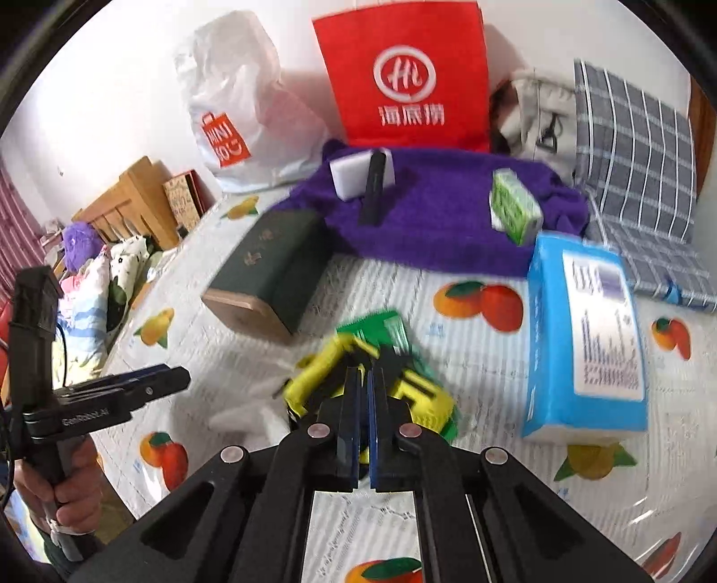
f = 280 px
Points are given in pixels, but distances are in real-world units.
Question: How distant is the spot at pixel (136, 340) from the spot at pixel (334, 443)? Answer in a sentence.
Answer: The segment joining the spot at pixel (334, 443) and the spot at pixel (136, 340) has a length of 375 mm.

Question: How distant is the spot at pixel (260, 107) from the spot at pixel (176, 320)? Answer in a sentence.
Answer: The segment joining the spot at pixel (176, 320) and the spot at pixel (260, 107) has a length of 311 mm.

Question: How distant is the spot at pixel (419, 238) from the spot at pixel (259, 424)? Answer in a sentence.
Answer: The segment joining the spot at pixel (259, 424) and the spot at pixel (419, 238) has a length of 206 mm.

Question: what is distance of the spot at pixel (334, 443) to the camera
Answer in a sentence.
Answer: The camera's distance to the spot at pixel (334, 443) comes out to 74 mm.

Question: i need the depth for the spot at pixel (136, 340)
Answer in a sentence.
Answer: The distance between the lens and the spot at pixel (136, 340) is 287 mm.

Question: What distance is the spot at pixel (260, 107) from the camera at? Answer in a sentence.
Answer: Seen from the camera, the spot at pixel (260, 107) lies at a depth of 293 mm.

